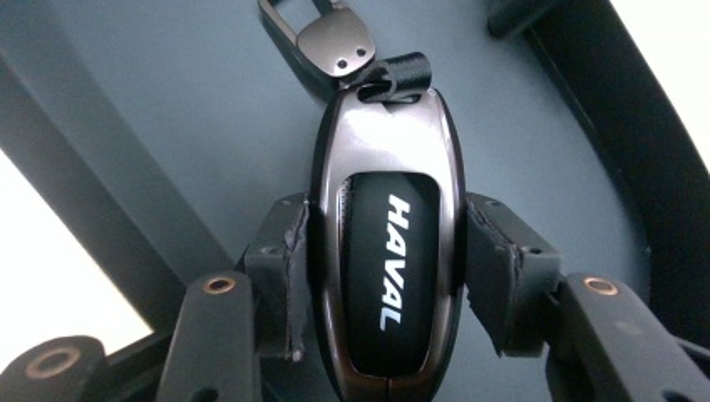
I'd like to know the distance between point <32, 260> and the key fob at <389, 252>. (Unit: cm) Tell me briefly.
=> Somewhere around 11.4cm.
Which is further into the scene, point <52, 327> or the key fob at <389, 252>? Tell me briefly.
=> Point <52, 327> is further.
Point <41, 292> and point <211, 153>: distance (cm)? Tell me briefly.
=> Straight line: 6.9cm.
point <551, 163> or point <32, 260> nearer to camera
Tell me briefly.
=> Should be point <32, 260>.
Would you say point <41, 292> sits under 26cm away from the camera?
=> Yes.
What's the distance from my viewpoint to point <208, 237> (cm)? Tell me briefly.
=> Roughly 12.1cm.
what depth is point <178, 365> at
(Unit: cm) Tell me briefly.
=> About 5.0cm.
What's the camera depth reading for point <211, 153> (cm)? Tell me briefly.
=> Its depth is about 12.0cm.
